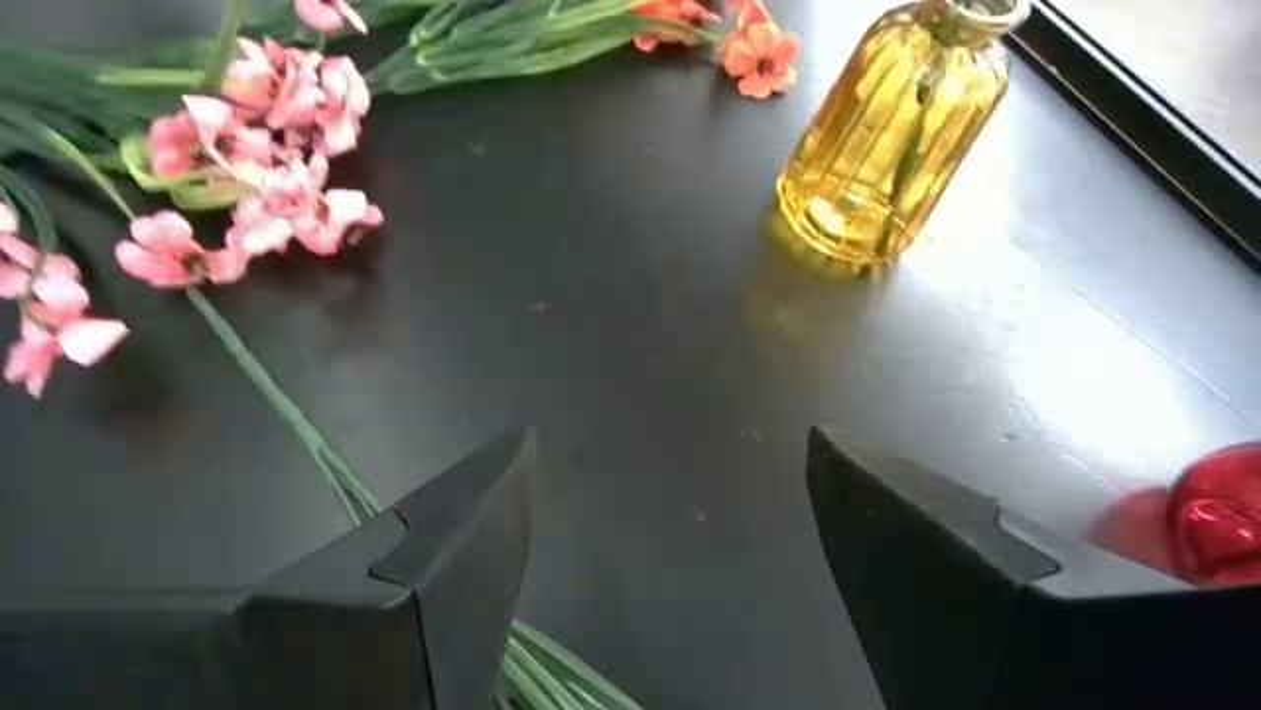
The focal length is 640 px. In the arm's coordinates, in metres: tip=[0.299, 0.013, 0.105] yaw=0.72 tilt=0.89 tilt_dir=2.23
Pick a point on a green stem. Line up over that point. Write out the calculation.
Green stem: pixel (221, 50)
Where the gripper would land: (632, 583)
Error right in the picture ≈ -0.158 m
Error up in the picture ≈ 0.177 m
Picture right, in the arm's axes = (cos(yaw), sin(yaw)) = (cos(0.72), sin(0.72)) = (0.752, 0.659)
Picture up, in the arm's axes = (-sin(yaw), cos(yaw)) = (-0.659, 0.752)
Move = error right · picture right + error up · picture up = -0.158 · (0.752, 0.659) + 0.177 · (-0.659, 0.752) = (-0.235, 0.029) m
Goal = tip + move = (0.299, 0.013) + (-0.235, 0.029) = (0.064, 0.042) m
Distance to move = √((-0.235)² + 0.029²) = 0.237 m
Already lined up (within 0.02 m)? 0.237 ≥ 0.02, so no
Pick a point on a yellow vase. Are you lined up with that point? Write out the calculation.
Yellow vase: pixel (917, 91)
Where the gripper would land: (632, 583)
Error right in the picture ≈ 0.089 m
Error up in the picture ≈ 0.143 m
Picture right, in the arm's axes = (cos(yaw), sin(yaw)) = (cos(0.72), sin(0.72)) = (0.752, 0.659)
Picture up, in the arm's axes = (-sin(yaw), cos(yaw)) = (-0.659, 0.752)
Move = error right · picture right + error up · picture up = 0.089 · (0.752, 0.659) + 0.143 · (-0.659, 0.752) = (-0.027, 0.166) m
Goal = tip + move = (0.299, 0.013) + (-0.027, 0.166) = (0.272, 0.179) m
Distance to move = √((-0.027)² + 0.166²) = 0.168 m
Lined up (within 0.02 m)? 0.168 ≥ 0.02, so no
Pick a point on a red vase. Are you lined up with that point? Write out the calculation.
Red vase: pixel (1214, 496)
Where the gripper would land: (632, 583)
Error right in the picture ≈ 0.207 m
Error up in the picture ≈ 0.028 m
Picture right, in the arm's axes = (cos(yaw), sin(yaw)) = (cos(0.72), sin(0.72)) = (0.752, 0.659)
Picture up, in the arm's axes = (-sin(yaw), cos(yaw)) = (-0.659, 0.752)
Move = error right · picture right + error up · picture up = 0.207 · (0.752, 0.659) + 0.028 · (-0.659, 0.752) = (0.137, 0.157) m
Goal = tip + move = (0.299, 0.013) + (0.137, 0.157) = (0.436, 0.170) m
Distance to move = √(0.137² + 0.157²) = 0.208 m
Lined up (within 0.02 m)? 0.208 ≥ 0.02, so no
